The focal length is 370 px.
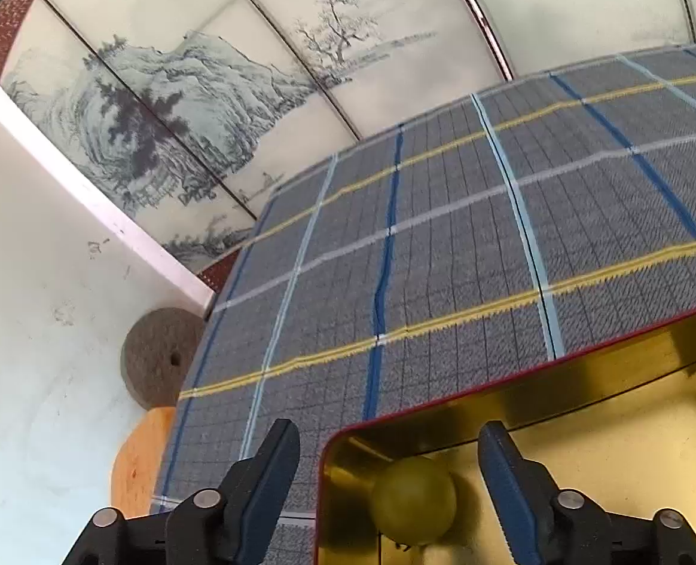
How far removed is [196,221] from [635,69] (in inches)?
55.90

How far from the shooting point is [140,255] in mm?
1473

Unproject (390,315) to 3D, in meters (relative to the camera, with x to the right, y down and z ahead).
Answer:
(0.027, 0.021, 0.230)

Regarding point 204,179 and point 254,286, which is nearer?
point 254,286

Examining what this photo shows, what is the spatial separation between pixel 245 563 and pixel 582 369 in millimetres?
113

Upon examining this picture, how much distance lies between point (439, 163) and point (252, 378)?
0.820 ft

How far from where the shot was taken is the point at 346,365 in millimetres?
225

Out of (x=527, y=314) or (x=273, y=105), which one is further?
(x=273, y=105)

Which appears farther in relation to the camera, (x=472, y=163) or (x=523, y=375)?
(x=472, y=163)

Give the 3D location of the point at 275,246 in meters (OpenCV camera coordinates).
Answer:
(-0.082, -0.042, 0.413)

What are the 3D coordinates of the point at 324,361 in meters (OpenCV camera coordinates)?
(-0.016, 0.052, 0.239)

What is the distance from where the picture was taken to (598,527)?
0.165 ft

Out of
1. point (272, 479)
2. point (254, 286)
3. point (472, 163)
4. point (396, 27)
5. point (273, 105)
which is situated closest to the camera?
point (272, 479)

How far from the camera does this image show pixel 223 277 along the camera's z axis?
157.5 centimetres

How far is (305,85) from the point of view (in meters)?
0.920

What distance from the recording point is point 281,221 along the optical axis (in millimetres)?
453

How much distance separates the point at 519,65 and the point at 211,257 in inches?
52.44

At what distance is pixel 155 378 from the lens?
1277mm

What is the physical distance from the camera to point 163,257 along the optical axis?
1.502 meters

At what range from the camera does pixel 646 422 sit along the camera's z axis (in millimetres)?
101

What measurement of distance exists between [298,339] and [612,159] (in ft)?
0.885

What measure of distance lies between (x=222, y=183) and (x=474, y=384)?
4.021 ft

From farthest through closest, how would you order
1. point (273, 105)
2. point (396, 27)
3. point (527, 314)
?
1. point (273, 105)
2. point (396, 27)
3. point (527, 314)
